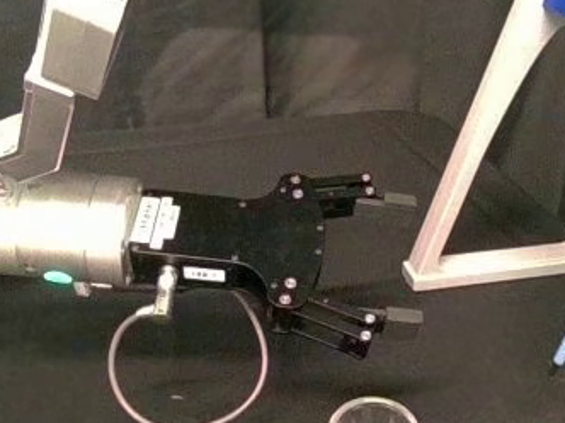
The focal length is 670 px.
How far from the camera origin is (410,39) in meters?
0.77

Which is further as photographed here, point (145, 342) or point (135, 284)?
point (145, 342)

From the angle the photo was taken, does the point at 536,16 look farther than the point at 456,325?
No

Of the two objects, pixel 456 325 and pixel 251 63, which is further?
pixel 251 63

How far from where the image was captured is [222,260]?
1.087 feet

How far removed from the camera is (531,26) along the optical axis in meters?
0.41

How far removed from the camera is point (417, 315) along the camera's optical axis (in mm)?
330

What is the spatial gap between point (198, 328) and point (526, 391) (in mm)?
218

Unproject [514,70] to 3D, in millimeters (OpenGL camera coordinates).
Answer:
(146, 88, -425)

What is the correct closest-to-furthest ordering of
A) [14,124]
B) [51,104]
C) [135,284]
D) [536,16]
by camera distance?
[51,104], [14,124], [135,284], [536,16]

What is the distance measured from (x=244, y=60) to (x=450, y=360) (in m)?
0.44

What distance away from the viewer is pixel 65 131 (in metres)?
0.28

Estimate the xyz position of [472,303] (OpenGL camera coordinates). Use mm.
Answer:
(139, -68, -482)

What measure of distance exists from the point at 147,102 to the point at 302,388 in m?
0.45

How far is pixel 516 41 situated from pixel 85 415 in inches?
13.52

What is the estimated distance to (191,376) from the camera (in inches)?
16.16

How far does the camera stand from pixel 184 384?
403mm

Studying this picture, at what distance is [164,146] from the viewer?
0.72 m

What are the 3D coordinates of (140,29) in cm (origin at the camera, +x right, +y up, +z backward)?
(-14.3, 18.3, -70.9)

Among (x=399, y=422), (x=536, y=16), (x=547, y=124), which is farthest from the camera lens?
(x=547, y=124)

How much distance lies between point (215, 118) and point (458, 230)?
0.33 metres

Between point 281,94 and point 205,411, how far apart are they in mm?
470

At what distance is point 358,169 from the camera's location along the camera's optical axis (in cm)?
67.7
